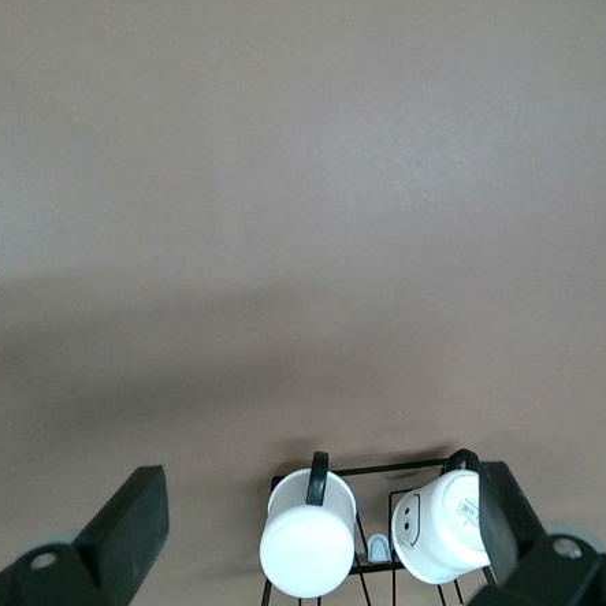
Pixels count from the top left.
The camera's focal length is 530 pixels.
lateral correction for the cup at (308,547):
left
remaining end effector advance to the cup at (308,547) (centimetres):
29.3
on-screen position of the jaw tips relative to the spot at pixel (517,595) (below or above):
above
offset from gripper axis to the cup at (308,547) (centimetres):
3.3 to the left, 22.0 down
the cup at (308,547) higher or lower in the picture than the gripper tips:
lower
